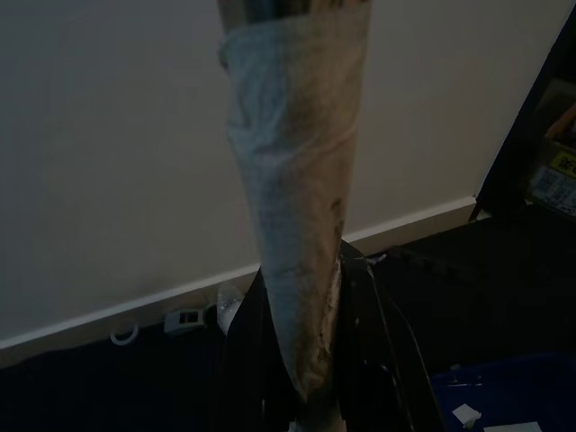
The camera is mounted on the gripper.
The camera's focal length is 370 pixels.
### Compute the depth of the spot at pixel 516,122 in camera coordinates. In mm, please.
687 mm

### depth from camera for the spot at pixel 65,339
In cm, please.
65.2 cm

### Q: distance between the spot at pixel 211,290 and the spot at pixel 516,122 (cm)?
65.7 cm

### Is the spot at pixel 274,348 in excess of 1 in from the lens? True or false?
true

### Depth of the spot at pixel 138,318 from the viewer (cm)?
67.3 cm

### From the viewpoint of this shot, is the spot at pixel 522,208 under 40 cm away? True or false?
false

